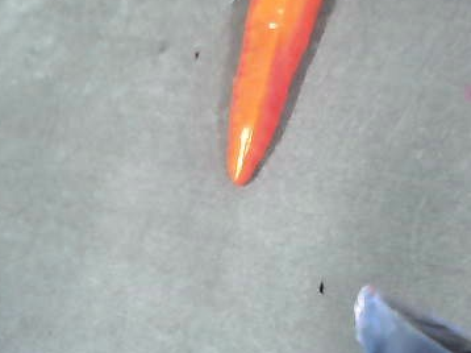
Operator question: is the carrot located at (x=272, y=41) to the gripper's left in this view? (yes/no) No.
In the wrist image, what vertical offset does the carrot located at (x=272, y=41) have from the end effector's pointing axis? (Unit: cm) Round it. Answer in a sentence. Move 3 cm up.
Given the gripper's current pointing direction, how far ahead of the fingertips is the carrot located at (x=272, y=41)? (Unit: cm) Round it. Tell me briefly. 22 cm forward.
